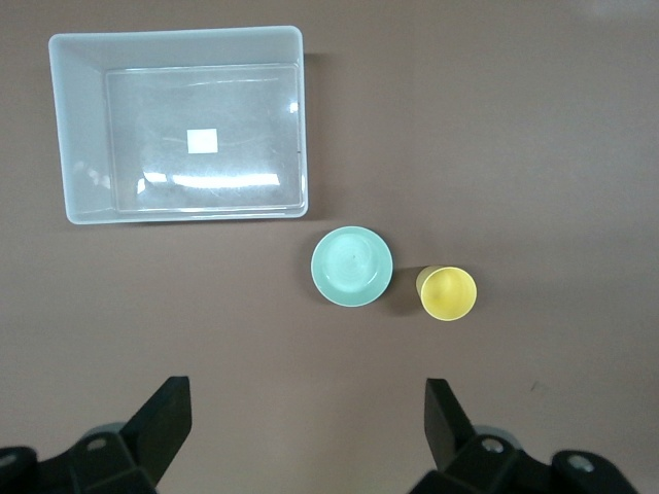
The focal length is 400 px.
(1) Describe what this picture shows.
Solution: A clear rectangular plastic bin, a teal bowl and a yellow cup sit on a plain surface, with two black gripper fingers at the bottom edge.
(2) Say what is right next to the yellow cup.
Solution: A small round teal bowl is next to the yellow cup.
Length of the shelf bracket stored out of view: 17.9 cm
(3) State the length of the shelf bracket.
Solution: 17.9 cm
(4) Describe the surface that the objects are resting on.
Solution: A plain, smooth brownish-grey surface.
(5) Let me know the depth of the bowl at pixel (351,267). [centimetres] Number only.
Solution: 63.6
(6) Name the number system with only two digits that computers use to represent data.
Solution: Binary
